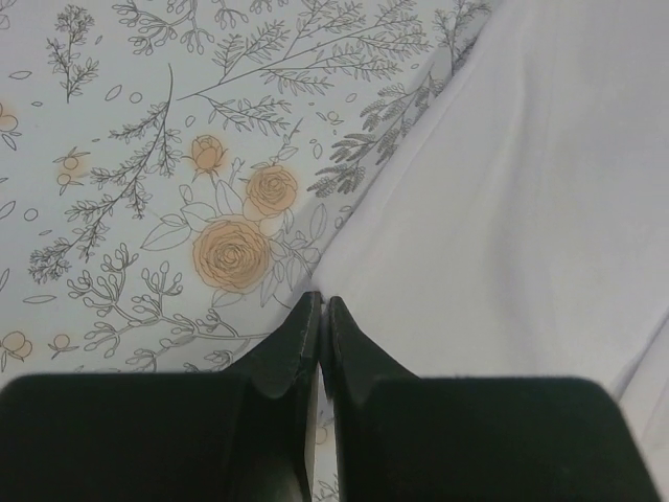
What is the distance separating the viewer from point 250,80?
0.229 metres

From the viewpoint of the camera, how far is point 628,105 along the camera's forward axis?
27.2 centimetres

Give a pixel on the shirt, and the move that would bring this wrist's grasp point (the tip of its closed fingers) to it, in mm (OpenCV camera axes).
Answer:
(523, 209), offset (118, -45, 93)

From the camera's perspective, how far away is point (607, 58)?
27.6 cm

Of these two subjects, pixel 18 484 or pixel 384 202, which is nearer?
pixel 18 484

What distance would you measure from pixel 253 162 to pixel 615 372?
0.797 ft

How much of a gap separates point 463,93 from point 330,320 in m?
0.195

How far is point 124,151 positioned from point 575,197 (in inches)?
10.40

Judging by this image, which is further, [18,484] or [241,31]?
[241,31]

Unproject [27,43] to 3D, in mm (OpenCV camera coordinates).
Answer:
(-156, -110, 212)

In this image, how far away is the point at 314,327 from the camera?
111 millimetres

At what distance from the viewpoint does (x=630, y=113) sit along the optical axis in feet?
0.891

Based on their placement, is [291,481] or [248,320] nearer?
[291,481]

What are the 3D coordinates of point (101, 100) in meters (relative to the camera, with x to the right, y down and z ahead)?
(-0.118, -0.081, 0.214)

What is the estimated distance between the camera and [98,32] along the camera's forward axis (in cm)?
21.9

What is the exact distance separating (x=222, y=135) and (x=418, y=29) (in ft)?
0.461

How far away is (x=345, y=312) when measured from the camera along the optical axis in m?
0.122

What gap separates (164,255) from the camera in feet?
0.680
